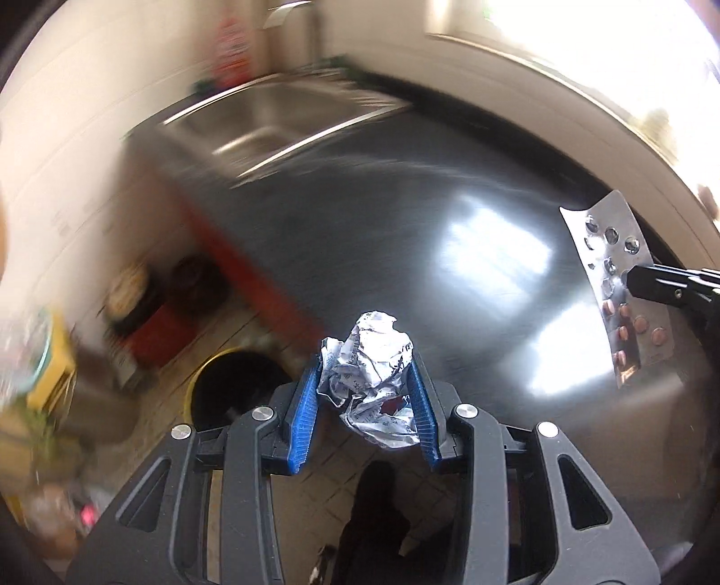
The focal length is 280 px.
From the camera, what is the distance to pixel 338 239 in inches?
10.88

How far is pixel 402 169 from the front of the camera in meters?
0.35

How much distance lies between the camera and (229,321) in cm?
104.6

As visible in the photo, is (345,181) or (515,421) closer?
(515,421)

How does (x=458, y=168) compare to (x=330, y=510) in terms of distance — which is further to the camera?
(x=330, y=510)

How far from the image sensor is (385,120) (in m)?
0.43

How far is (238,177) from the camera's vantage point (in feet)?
1.07

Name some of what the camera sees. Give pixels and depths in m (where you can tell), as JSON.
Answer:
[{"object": "silver blister pack", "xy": [612, 269]}, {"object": "steel sink", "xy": [270, 121], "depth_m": 0.668}, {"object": "yellow-rimmed bin", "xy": [225, 392], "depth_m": 0.526}, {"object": "crumpled paper ball", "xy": [371, 383], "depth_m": 0.103}]

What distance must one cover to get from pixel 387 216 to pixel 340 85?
45.1 cm

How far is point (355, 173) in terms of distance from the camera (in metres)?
0.34

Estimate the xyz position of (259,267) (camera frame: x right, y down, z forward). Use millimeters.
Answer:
(-99, -24, 255)

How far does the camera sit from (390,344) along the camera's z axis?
122 mm

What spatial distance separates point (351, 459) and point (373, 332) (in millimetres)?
864

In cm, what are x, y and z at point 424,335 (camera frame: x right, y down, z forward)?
(5.3, 3.7, 22.7)

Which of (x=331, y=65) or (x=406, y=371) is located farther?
(x=331, y=65)

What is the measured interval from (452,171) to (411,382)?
1.125 feet

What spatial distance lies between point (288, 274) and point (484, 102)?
1.712ft

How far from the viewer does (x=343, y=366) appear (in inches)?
4.28
